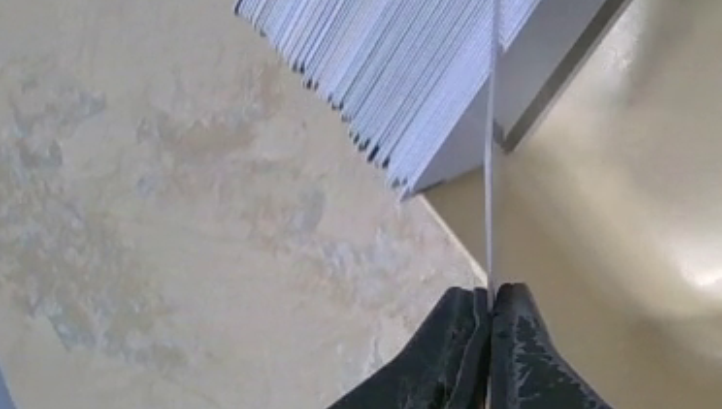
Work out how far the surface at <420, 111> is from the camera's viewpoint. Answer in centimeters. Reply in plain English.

The estimated depth of the surface at <420, 111> from the camera is 18.3 centimeters.

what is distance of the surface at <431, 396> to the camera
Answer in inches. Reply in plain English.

The surface at <431, 396> appears at a camera distance of 3.6 inches.

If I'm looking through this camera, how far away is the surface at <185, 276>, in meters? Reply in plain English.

In camera coordinates, the surface at <185, 276> has a depth of 0.337 meters.

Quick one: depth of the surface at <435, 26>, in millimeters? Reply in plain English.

The surface at <435, 26> has a depth from the camera of 175 millimeters.

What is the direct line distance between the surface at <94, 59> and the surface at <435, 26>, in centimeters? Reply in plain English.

A straight line from the surface at <94, 59> to the surface at <435, 26> would be 18.4 centimeters long.

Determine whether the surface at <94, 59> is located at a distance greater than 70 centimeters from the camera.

no

